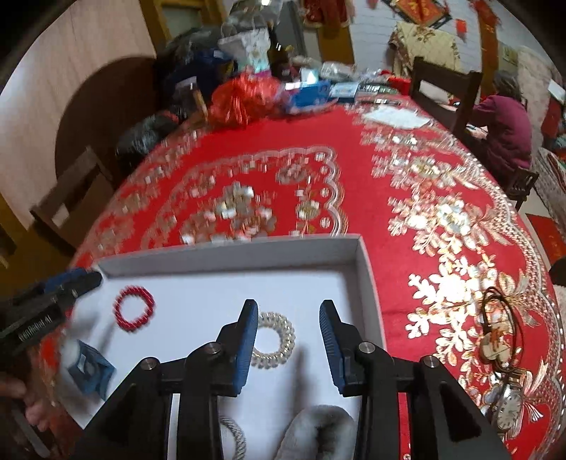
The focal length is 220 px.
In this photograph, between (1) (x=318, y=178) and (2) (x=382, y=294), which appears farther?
(1) (x=318, y=178)

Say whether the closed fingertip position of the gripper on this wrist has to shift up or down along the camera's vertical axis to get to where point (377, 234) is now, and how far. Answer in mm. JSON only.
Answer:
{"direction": "up", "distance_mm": 53}

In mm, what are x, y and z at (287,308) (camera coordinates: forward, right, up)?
(173, 3, -47)

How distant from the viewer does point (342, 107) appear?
0.472m

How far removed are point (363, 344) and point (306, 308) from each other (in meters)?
0.094

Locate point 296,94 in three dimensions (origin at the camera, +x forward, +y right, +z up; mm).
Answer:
(435, 33, 386)

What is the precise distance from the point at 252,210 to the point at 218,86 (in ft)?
2.155

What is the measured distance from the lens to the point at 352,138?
1.128 feet

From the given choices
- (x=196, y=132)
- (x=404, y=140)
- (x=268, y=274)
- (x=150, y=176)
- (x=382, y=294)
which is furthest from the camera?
(x=196, y=132)

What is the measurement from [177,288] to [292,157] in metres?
0.257

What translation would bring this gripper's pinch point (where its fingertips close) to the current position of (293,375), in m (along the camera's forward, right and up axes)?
(0.009, 0.006, -0.052)

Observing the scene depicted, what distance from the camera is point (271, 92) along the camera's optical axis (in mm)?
480

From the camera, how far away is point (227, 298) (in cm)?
18.9

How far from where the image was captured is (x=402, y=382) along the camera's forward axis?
0.208ft

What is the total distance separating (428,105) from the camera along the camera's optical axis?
47.3 centimetres

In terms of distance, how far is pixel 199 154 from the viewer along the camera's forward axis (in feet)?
1.419

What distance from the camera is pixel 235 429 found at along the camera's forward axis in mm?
112

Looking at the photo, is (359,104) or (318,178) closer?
(318,178)

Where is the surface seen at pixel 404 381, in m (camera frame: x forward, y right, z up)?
(0.063, 0.046, -0.050)

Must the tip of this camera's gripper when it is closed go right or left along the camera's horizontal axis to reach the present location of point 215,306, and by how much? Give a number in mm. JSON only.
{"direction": "left", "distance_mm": 62}

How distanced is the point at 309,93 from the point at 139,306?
0.567 metres

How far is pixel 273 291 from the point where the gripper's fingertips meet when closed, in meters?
0.057

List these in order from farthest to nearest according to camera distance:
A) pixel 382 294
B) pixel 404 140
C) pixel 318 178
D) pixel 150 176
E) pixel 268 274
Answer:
pixel 150 176 > pixel 404 140 > pixel 318 178 > pixel 268 274 > pixel 382 294

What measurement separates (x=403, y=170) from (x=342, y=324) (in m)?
0.265

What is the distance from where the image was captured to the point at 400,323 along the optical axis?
0.146 m

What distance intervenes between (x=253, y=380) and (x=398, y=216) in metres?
0.212

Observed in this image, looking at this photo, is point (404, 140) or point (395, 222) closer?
point (395, 222)
